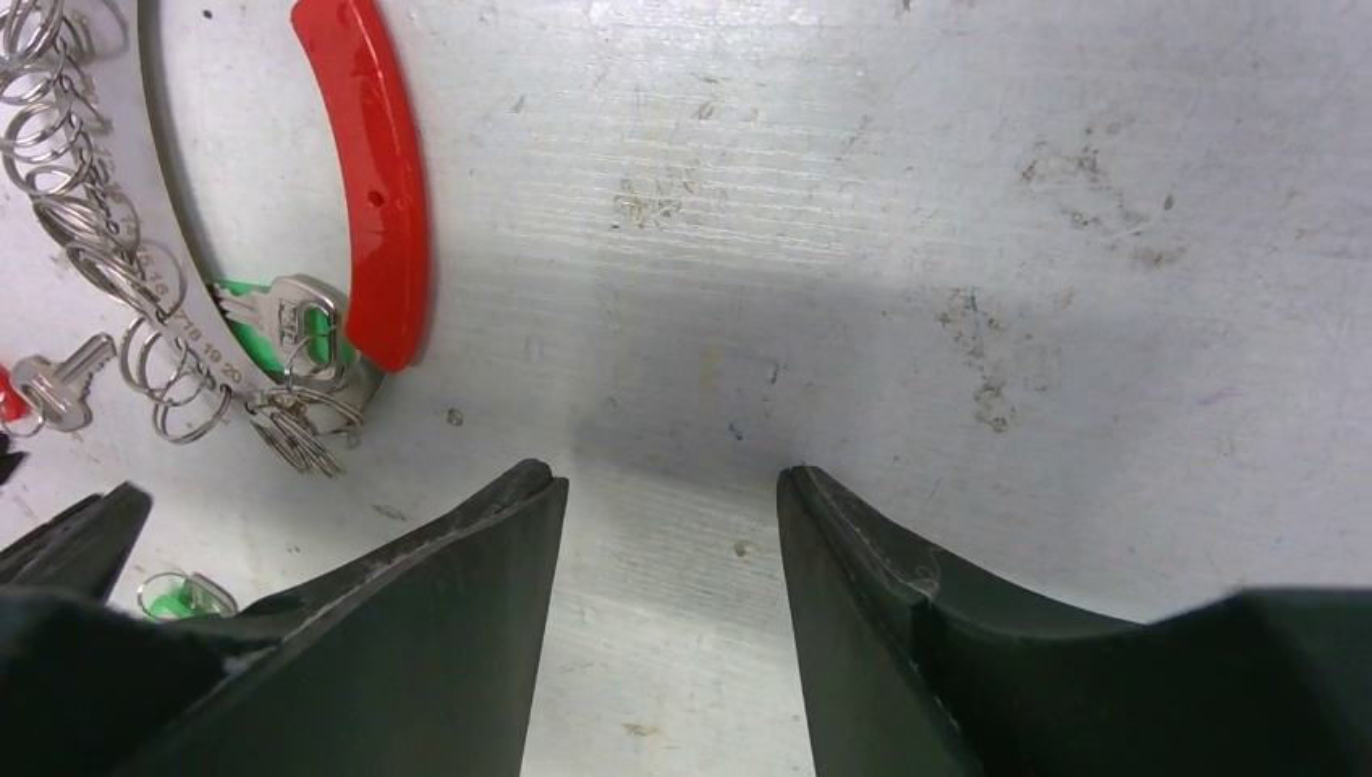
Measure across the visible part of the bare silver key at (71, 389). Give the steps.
Real span ≈ 2.2 cm
Edges: (62, 361), (83, 426)
Apparent span = √((83 − 62)² + (426 − 361)²) = 68 px
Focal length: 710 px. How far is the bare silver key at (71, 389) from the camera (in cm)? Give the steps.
Distance from the camera = focal length × real span / apparent span = 710 × 2.2 / 68 = 23.0 cm
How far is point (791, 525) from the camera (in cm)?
13.5
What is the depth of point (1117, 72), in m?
0.104
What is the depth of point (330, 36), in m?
0.135
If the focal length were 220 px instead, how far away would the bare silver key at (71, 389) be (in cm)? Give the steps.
Distance from the camera = focal length × real span / apparent span = 220 × 2.2 / 68 = 7.1 cm
